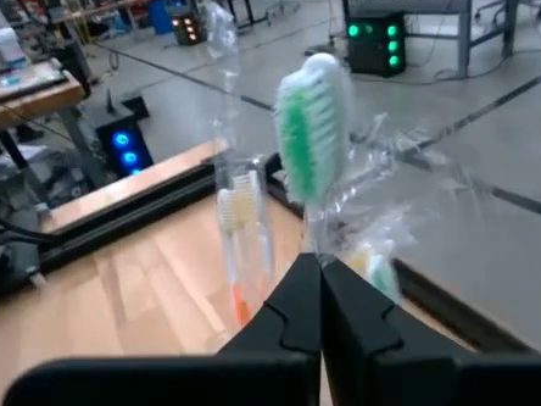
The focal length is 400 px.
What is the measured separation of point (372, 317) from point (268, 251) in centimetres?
18.6

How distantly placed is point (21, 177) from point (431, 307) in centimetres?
295.1

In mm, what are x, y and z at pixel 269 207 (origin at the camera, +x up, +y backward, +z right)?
(-7, -530, 0)

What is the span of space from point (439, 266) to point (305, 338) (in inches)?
62.62

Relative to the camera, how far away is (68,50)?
16.597 ft

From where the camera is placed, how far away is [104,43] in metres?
6.463

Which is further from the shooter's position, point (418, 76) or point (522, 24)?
point (522, 24)

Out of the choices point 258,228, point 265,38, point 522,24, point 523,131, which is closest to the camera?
point 258,228

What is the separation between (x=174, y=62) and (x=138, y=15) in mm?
1735

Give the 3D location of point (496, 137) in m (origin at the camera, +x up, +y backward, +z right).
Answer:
(0.371, -2.177, 1.276)

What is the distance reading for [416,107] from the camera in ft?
8.951

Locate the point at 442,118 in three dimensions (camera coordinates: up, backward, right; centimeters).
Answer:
(54.0, -249.7, 110.9)

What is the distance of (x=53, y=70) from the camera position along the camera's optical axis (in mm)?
1927

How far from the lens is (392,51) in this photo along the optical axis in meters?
3.281

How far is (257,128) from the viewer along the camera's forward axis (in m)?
3.012

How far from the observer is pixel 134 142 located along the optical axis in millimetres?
2402

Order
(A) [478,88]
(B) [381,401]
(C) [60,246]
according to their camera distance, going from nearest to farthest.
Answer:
(B) [381,401] < (C) [60,246] < (A) [478,88]

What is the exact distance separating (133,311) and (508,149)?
2187 mm

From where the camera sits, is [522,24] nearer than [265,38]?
Yes

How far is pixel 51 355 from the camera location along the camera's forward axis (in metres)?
0.401

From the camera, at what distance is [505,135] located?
7.115ft

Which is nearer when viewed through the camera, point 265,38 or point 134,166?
point 134,166

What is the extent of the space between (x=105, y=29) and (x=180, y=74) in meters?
2.499
